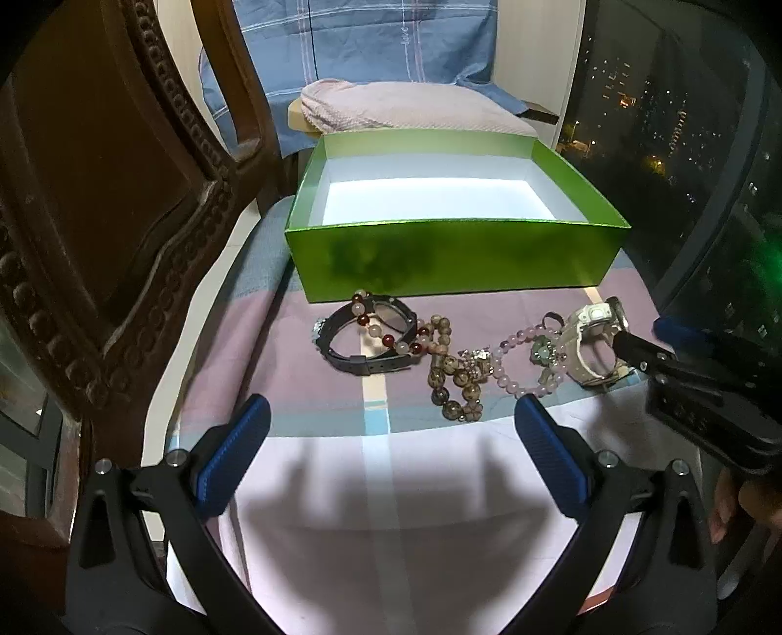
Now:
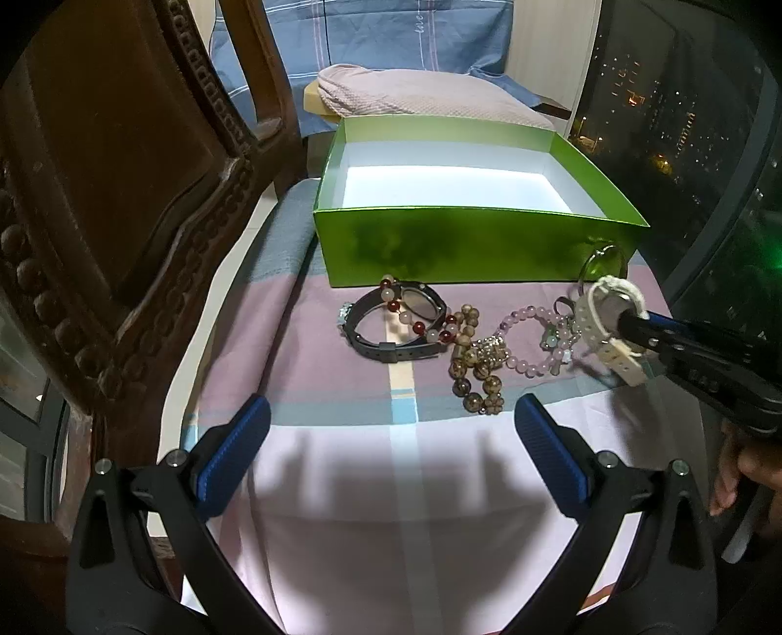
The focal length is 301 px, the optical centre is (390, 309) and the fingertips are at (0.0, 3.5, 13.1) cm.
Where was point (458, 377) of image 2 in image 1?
[436, 385]
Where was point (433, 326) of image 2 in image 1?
[403, 338]
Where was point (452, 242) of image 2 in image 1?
[428, 254]
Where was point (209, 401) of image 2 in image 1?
[191, 412]
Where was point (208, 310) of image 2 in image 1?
[188, 327]
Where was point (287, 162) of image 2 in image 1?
[269, 179]
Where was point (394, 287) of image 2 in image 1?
[366, 301]
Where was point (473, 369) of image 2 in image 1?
[453, 377]
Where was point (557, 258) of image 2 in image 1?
[537, 265]
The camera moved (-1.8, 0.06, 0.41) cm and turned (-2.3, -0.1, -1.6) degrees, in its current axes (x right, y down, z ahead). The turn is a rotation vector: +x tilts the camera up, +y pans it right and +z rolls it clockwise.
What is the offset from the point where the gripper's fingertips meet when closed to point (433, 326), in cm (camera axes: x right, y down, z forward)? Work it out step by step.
In image 1: (403, 338)
Lens distortion: small
Corrected for the turn = (403, 338) rotated by (2.3, 0.1, 1.6) degrees = (403, 326)
Shift in x = 403 - 433 = -30 px
Pixels from centre = 403 - 390 = 13 px
Depth = (focal length * move right - pixels from centre * move ahead) / shift = (301 * (-1.8) - 13 * 0.41) / (-30) = (-541.8 - 5.33) / (-30) = -547.13 / (-30) = 18.2 cm
Right of the camera = (x - centre x) * depth / focal length = (433 - 390) * 18.2 / 301 = 2.6 cm
Down from the camera = (y - centre y) * depth / focal length = (326 - 309) * 18.2 / 301 = 1.0 cm
Offset = (right, down, depth) - fingertips = (2.6, 1.0, 18.2) - (0.0, 3.5, 13.1) = (2.6, -2.5, 5.1) cm
Would the fingertips close on that exact spot? no
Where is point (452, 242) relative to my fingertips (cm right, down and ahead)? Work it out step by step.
In image 1: (428, 254)
Lens distortion: too large to triangulate
Depth ~ 19.7 cm
Right of the camera ~ 4.2 cm
Down from the camera ~ -4.6 cm
Offset = (right, down, depth) - fingertips = (4.2, -4.6, 19.7) - (0.0, 3.5, 13.1) = (4.2, -8.1, 6.6) cm
Would the fingertips close on that exact spot? no
